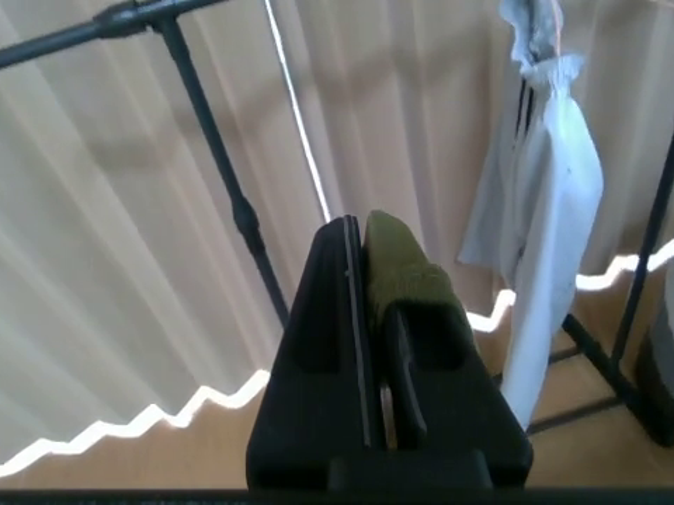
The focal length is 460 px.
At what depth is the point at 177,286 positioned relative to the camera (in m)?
1.053

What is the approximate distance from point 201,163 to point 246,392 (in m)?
0.768

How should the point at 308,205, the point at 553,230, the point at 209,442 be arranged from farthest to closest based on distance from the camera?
1. the point at 209,442
2. the point at 308,205
3. the point at 553,230

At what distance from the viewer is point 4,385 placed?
115.9cm

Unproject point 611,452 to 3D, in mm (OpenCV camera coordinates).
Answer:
(642, 468, 1082)

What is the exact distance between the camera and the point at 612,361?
1170 millimetres

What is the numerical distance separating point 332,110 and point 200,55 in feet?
0.812

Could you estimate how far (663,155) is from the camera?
3.697 feet

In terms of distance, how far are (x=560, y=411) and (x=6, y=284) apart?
132.9cm

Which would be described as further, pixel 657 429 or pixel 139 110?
pixel 657 429

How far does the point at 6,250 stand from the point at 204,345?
19.71 inches

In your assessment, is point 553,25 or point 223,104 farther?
point 223,104

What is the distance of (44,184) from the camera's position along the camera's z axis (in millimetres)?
837

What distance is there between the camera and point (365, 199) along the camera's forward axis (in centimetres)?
99.9

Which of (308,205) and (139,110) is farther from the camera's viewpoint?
(308,205)

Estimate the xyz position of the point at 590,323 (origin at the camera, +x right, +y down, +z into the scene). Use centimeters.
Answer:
(71.7, 20.0, 131.2)

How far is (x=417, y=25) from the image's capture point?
79.3 centimetres

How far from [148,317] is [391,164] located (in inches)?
26.67

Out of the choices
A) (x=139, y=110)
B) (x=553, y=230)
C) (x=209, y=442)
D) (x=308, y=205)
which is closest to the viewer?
(x=553, y=230)

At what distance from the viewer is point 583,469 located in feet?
3.511

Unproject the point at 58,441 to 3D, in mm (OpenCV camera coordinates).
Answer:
(-839, 570, 1359)

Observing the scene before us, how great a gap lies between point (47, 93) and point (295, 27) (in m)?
0.421

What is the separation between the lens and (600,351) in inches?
47.83
